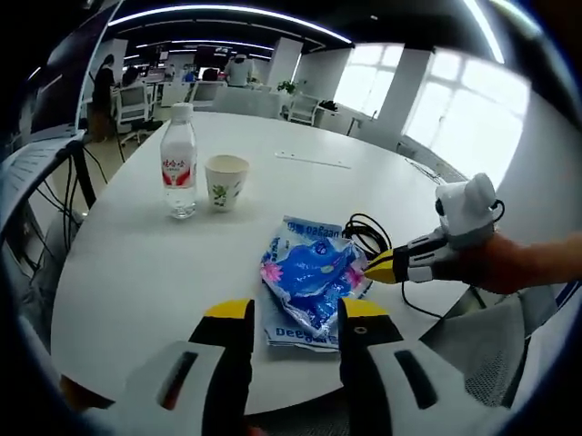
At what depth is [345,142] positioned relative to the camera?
1.057 m

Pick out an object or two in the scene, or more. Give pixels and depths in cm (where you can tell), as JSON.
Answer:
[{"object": "blue tissue pack", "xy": [311, 283], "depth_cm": 22.6}, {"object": "water bottle", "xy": [179, 163]}, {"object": "counter", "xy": [136, 282]}]

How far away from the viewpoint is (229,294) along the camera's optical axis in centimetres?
20.5

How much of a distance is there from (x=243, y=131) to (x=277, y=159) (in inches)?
11.08

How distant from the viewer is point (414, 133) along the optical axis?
2394 mm

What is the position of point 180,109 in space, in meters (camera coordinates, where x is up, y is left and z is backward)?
(0.135, 0.146, -0.181)

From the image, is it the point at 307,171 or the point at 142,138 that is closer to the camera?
the point at 307,171

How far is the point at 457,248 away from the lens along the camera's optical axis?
156 mm

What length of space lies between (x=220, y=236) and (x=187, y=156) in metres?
0.126

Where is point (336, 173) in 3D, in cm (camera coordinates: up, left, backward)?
(13.8, -12.8, -59.7)

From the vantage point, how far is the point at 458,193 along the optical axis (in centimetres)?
14.9

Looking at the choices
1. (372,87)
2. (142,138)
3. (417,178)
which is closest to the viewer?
(417,178)

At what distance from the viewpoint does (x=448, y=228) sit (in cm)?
16.1

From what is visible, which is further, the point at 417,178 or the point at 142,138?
the point at 142,138

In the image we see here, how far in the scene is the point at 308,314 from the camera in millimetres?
193

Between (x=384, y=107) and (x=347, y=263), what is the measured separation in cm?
355.3

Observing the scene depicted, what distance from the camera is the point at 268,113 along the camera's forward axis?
3.619 feet

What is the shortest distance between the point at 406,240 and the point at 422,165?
5.695ft
